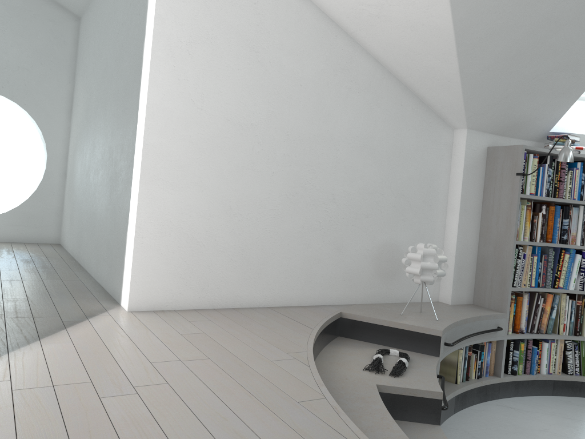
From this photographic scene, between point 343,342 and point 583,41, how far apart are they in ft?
8.73

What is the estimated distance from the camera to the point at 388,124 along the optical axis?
3.95 metres

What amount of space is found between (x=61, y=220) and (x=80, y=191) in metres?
1.24

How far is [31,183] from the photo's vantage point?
363 inches

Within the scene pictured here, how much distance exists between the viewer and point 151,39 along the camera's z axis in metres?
2.99

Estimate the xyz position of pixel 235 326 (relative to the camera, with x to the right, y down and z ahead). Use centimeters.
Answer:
(-33, 69, 289)

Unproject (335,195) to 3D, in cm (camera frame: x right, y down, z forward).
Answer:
(32, -7, 373)

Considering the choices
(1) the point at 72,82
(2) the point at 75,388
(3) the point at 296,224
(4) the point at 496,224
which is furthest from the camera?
(1) the point at 72,82

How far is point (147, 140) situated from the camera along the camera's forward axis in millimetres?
3004

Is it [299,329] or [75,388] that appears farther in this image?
[299,329]

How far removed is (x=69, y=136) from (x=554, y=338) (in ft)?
17.6

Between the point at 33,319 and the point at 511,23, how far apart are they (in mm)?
3303

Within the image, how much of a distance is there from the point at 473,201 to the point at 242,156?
2128mm

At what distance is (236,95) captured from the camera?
328cm

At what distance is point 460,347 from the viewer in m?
3.67

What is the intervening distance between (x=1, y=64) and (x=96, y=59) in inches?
62.1

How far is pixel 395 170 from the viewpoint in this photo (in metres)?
4.01

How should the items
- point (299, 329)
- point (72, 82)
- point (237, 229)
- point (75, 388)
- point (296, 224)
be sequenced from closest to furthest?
point (75, 388) < point (299, 329) < point (237, 229) < point (296, 224) < point (72, 82)

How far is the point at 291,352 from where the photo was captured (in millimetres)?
2479

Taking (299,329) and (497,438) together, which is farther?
(497,438)

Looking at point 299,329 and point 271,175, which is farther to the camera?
point 271,175

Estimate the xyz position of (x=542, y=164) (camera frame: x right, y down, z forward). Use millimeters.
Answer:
(2092, -334, 4238)

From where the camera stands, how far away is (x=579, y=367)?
14.2 ft
